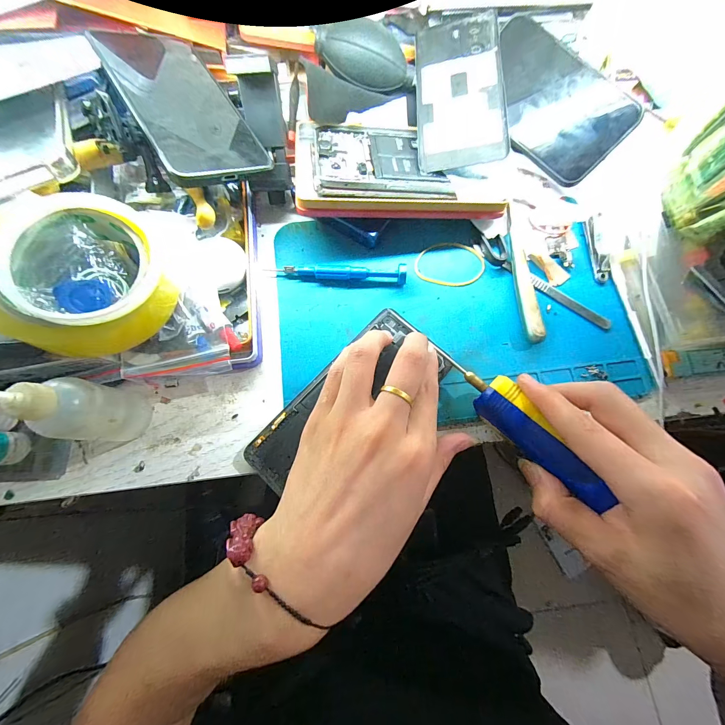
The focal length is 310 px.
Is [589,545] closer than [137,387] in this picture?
Yes

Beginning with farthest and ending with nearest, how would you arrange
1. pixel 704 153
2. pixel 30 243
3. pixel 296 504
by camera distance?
1. pixel 704 153
2. pixel 30 243
3. pixel 296 504

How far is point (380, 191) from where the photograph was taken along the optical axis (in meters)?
0.259

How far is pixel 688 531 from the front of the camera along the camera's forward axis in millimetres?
142

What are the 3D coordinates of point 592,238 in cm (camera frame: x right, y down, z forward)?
(20.7, -11.2, 28.0)

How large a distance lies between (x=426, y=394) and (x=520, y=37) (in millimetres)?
332

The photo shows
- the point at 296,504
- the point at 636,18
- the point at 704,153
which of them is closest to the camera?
the point at 296,504

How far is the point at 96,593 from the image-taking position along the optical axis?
594 millimetres

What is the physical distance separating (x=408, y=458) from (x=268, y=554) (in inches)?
3.47

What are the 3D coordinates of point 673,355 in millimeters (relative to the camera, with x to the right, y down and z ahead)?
(250, -6, 250)

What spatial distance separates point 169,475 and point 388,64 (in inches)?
15.20

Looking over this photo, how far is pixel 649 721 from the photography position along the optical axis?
86.1 cm

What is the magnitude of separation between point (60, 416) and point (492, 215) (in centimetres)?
33.7

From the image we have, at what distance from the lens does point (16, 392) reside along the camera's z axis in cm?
15.6

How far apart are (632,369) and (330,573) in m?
0.275

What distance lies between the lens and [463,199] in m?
0.268

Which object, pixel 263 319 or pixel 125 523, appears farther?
pixel 125 523

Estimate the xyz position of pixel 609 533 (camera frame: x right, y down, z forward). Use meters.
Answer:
(0.135, 0.093, 0.170)

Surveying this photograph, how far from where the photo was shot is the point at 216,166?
219 mm

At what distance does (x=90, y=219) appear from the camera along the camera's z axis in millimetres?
204

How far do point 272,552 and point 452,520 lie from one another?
325 millimetres

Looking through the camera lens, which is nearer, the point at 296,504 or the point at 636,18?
the point at 296,504

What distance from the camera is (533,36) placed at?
0.896ft
